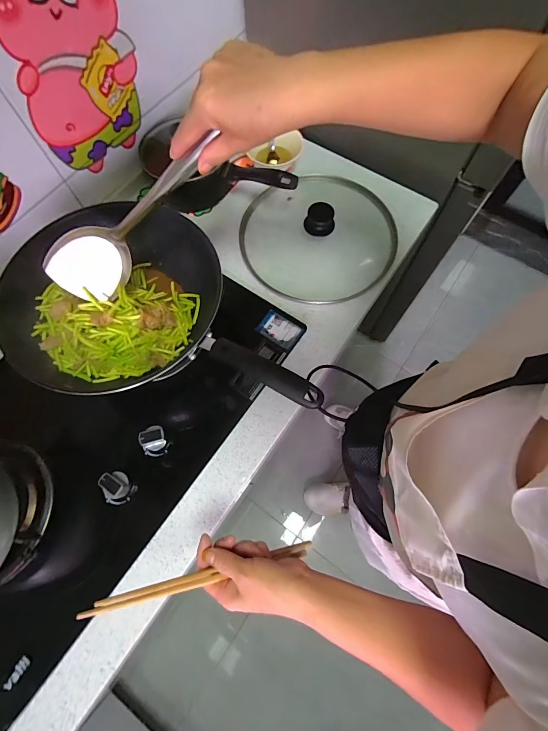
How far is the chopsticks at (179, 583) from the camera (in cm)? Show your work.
Edges: (76, 615), (311, 547)
Real size ≈ 26.5 cm
Apparent size = √((311 - 76)² + (615 - 547)²) = 245 px
Focal length ≈ 330 px
Depth = focal length · real size / apparent size = 330 · 26.5 / 245 = 35.7 cm
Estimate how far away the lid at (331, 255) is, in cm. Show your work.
Edges: (238, 239), (397, 239)
Real size ≈ 32.7 cm
Apparent size = 397 - 238 = 159 px
Depth = focal length · real size / apparent size = 330 · 32.7 / 159 = 67.9 cm
